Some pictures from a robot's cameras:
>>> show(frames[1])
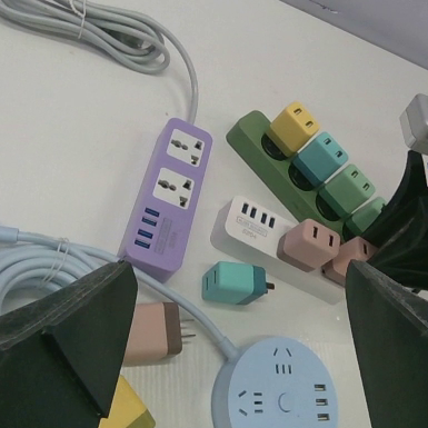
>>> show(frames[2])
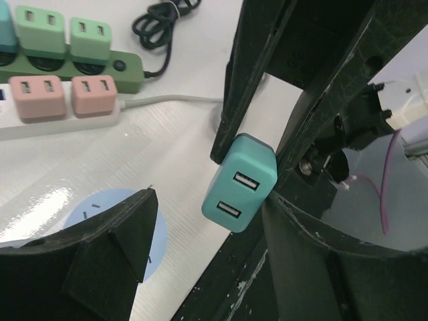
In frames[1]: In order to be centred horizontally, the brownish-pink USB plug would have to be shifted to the left.
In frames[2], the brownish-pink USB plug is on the left.
